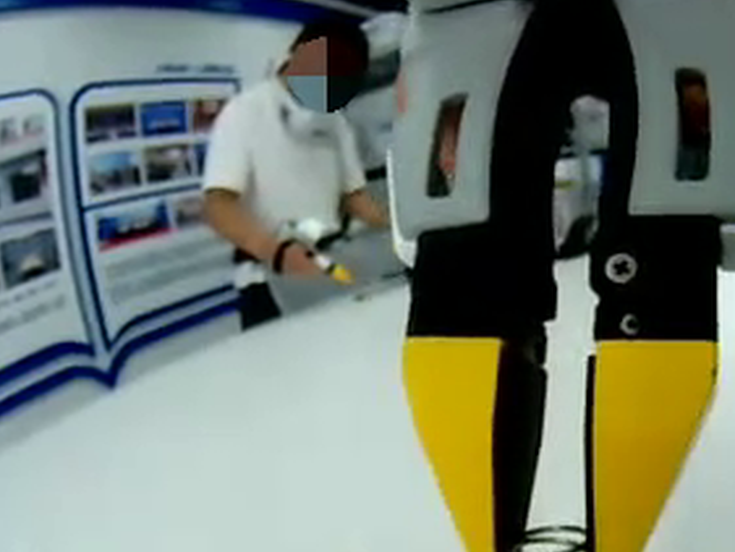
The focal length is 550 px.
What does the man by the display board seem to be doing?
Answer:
Handling a yellow-tipped device
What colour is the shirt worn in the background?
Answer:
The shirt is white.
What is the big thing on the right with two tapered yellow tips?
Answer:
A gripper with two jaws
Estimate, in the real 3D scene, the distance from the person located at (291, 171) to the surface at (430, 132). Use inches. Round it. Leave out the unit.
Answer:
54
